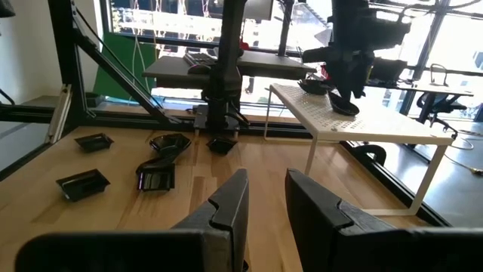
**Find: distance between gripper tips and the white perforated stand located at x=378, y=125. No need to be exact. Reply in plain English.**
The gap between the jaw tips and the white perforated stand located at x=378, y=125 is about 0.36 metres.

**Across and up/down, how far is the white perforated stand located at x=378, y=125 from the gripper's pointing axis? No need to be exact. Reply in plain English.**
Aligning the claw with the white perforated stand located at x=378, y=125 in the gripper's frame takes 0.21 metres to the right and 0.07 metres down.

